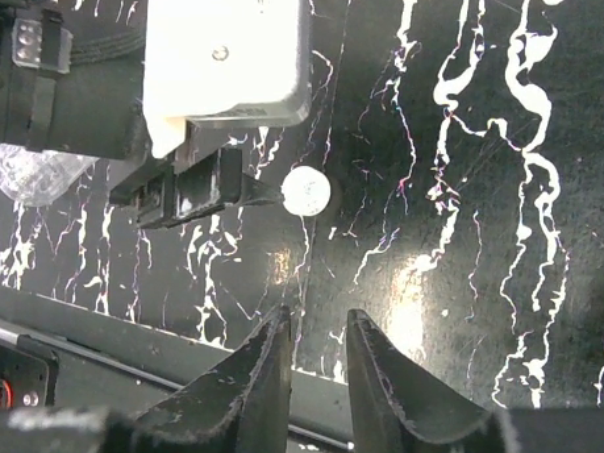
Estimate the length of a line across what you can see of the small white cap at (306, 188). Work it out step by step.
Physical size: about 3.2 cm
Edge pixels: (306, 166), (306, 215)
Apparent size = 215 - 166 = 49 px
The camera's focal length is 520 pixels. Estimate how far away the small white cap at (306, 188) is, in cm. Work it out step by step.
Depth = focal length * physical size / apparent size = 520 * 3.2 / 49 = 34.0 cm
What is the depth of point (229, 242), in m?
0.369
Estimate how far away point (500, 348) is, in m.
0.269
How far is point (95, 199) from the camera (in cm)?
45.1
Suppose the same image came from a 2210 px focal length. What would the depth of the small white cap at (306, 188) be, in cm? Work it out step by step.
Depth = focal length * physical size / apparent size = 2210 * 3.2 / 49 = 144.3 cm
